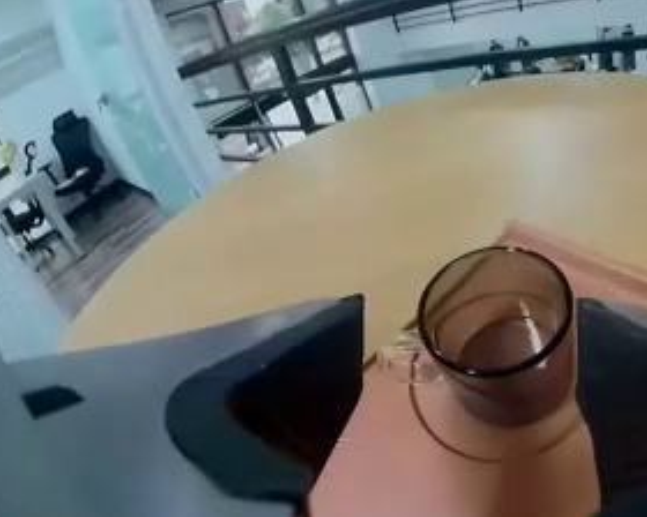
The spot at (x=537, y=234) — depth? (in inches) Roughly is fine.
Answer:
10 in.
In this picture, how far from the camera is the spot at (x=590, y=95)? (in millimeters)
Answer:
367 mm.
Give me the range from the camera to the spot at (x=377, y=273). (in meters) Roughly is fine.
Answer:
0.33 m.
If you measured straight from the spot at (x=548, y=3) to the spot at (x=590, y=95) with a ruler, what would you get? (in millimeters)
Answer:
5763 mm.
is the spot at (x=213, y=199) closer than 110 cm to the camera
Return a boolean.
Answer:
True
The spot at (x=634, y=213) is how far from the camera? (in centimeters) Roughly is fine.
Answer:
21 cm.
